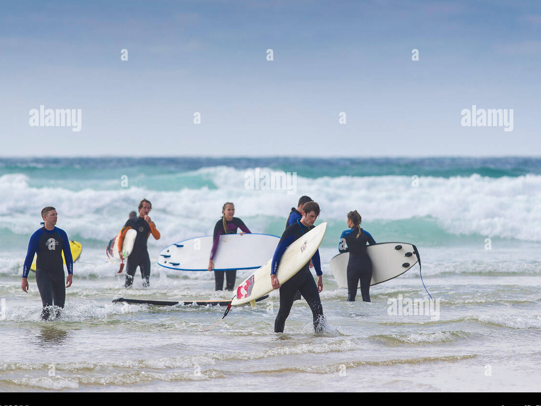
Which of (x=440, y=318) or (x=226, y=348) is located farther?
(x=440, y=318)

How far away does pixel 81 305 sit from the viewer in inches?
676

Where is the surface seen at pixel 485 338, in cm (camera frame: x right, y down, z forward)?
(258, 163, 1432)

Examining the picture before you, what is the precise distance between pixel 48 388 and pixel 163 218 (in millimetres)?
32567

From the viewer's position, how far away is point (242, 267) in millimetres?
20686

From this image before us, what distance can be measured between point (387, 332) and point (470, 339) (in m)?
1.14

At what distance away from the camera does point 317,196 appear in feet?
166

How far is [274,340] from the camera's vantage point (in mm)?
13850

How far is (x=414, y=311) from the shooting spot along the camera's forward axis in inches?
698

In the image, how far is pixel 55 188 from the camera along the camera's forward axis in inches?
2066

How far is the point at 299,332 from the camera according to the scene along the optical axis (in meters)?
14.5

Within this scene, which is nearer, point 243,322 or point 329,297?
point 243,322

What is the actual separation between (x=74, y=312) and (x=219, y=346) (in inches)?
136

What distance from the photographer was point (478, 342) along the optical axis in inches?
549

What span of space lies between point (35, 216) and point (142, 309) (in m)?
26.8

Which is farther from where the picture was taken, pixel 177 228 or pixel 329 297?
pixel 177 228

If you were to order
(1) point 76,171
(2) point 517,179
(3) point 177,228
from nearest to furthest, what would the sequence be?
(3) point 177,228, (2) point 517,179, (1) point 76,171

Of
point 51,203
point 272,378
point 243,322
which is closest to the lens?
point 272,378

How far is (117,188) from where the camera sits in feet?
185

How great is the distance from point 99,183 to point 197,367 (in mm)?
47489

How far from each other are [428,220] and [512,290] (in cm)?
2009

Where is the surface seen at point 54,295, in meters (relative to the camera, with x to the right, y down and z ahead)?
(-2.77, 1.19, 15.26)
